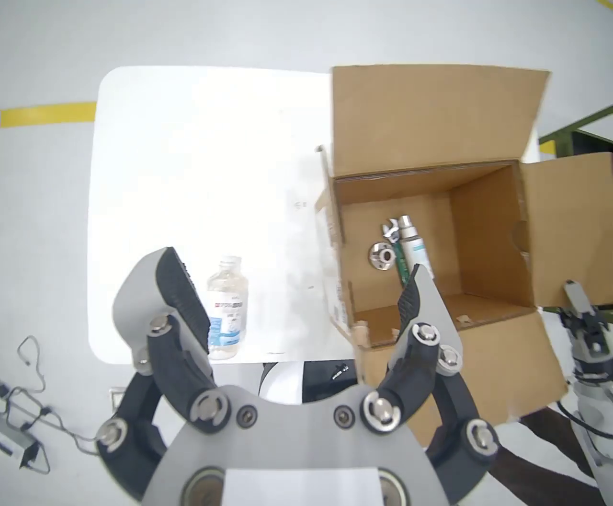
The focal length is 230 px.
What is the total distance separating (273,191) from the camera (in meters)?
0.398

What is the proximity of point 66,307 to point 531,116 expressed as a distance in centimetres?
162.5

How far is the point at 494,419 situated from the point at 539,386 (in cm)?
9.0

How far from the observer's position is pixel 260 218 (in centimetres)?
40.1

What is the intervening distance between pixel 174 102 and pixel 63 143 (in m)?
1.213

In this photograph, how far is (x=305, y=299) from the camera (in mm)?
416

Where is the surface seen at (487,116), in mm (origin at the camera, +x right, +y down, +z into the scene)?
(214, -158, 243)

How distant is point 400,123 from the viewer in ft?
0.806

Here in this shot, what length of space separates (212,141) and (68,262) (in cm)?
116.1

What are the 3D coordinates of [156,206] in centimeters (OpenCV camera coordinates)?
(-24.4, -8.5, 38.7)

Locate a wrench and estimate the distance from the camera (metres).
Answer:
[393, 236], 0.429 metres

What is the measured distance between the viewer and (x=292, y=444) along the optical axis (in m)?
0.051

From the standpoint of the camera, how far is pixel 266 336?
0.410 meters

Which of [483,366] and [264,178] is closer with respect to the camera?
[483,366]

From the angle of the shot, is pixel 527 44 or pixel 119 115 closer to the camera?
pixel 119 115

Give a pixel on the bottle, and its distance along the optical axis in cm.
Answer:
[226,307], 38.2 cm

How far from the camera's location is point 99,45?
1091 mm

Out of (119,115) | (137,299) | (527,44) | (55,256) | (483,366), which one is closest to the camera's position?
(137,299)

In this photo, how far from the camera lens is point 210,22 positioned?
1.160 metres
